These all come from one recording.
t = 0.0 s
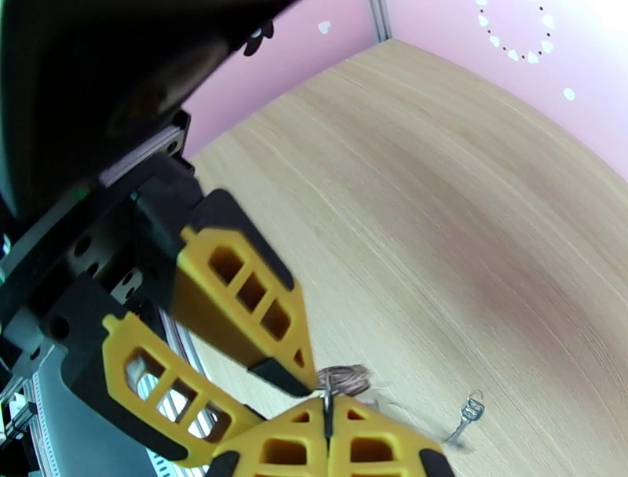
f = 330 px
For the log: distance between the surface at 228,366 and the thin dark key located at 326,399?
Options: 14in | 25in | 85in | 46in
14in

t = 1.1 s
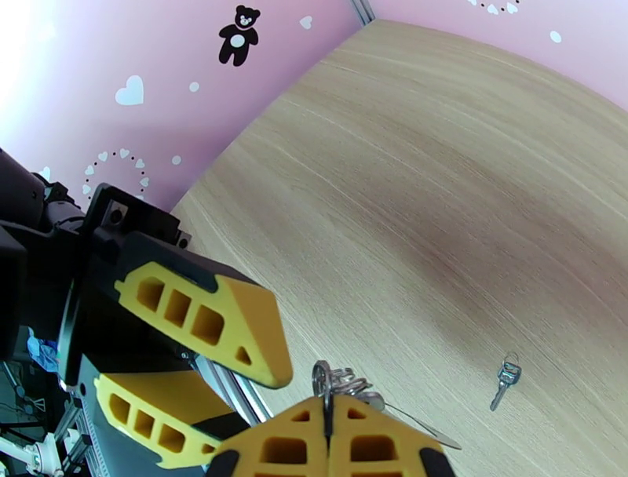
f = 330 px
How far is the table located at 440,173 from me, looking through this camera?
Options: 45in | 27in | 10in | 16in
16in

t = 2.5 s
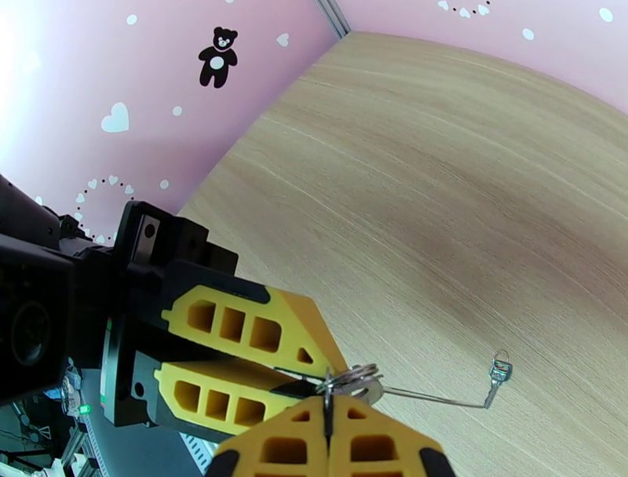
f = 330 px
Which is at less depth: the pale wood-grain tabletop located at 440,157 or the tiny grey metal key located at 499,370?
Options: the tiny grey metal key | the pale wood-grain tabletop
the tiny grey metal key

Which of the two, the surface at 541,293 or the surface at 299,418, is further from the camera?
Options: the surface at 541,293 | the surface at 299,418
the surface at 541,293

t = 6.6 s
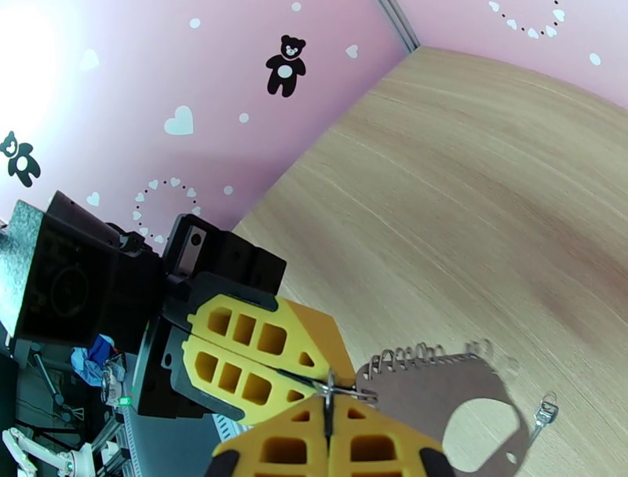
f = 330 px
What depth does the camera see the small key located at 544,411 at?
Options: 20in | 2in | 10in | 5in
10in

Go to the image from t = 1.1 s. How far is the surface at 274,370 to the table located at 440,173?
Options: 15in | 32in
15in

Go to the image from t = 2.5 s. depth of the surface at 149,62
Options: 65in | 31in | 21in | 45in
21in

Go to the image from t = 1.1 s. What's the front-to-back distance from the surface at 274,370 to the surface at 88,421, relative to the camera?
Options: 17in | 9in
17in

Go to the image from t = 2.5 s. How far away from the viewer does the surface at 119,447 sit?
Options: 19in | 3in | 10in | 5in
19in

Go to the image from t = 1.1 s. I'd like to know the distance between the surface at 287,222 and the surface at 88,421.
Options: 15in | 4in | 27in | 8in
27in

